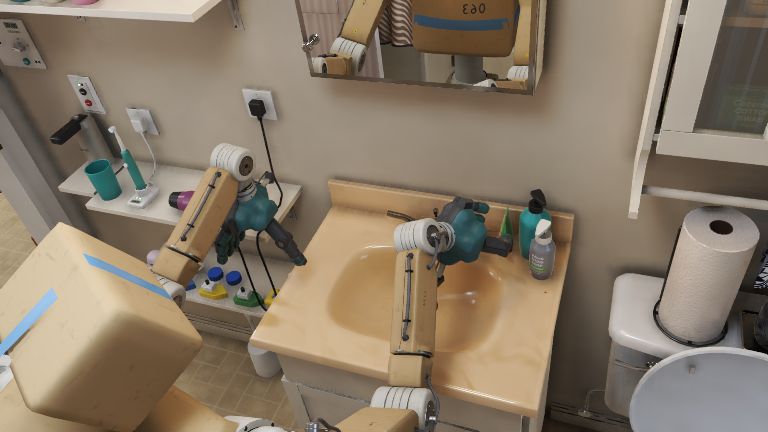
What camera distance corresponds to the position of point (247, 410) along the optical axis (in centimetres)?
219.5

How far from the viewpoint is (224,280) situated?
196.1 cm

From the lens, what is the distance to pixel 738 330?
4.375 feet

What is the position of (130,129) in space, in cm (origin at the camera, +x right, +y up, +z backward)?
(-75.4, 25.7, -182.8)

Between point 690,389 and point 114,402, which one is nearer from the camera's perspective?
point 114,402

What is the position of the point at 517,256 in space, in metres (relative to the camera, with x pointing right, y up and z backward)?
(0.323, -0.098, -1.487)

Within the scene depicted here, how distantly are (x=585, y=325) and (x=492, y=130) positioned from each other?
66.8 centimetres

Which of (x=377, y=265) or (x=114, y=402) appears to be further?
(x=377, y=265)

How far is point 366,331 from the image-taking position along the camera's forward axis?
4.796 ft

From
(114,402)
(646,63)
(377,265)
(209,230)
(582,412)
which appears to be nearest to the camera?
(114,402)

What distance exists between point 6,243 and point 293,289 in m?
2.288

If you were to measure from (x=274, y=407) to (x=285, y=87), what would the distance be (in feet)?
3.994

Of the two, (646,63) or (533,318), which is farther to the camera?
(533,318)

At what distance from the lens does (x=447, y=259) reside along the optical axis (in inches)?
49.43

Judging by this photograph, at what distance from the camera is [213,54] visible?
152.3 centimetres

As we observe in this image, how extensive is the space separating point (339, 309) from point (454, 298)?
0.294 meters

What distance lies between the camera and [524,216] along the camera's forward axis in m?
1.406

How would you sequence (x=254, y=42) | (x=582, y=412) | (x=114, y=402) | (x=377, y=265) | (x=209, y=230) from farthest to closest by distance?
(x=582, y=412), (x=377, y=265), (x=254, y=42), (x=209, y=230), (x=114, y=402)

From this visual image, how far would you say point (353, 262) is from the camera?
1555 mm

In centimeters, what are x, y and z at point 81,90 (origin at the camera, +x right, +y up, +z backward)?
(-86.9, 36.1, -176.4)

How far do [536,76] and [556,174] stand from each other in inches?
11.88

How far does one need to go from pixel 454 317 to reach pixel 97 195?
1.100m

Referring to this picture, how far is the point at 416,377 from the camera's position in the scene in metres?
1.037
